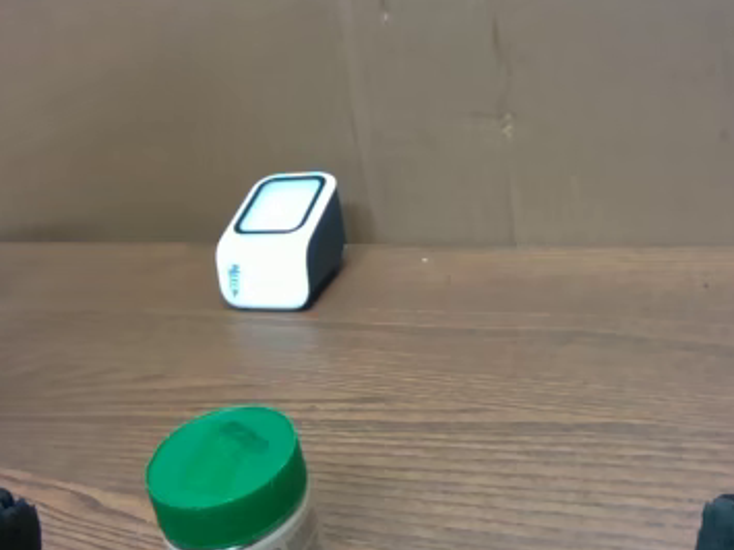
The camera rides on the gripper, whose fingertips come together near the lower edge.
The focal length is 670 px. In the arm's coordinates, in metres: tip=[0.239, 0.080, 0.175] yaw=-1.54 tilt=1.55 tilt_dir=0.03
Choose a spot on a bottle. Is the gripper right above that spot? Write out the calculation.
Bottle: at (226, 472)
Spot straight below the gripper: below the image
Error right in the image ≈ -0.080 m
Error up in the image ≈ 0.142 m
Image right, in the arm's axes = (cos(yaw), sin(yaw)) = (cos(-1.54), sin(-1.54)) = (0.031, -1.000)
Image up, in the arm's axes = (-sin(yaw), cos(yaw)) = (1.000, 0.031)
Move = error right × image right + error up × image up = -0.080 × (0.031, -1.000) + 0.142 × (1.000, 0.031) = (0.140, 0.084) m
New position = tip + move = (0.239, 0.080) + (0.140, 0.084) = (0.379, 0.164) m
Distance to move = √(0.140² + 0.084²) = 0.163 m
Lined up (within 0.02 m)? 0.163 ≥ 0.02, so no
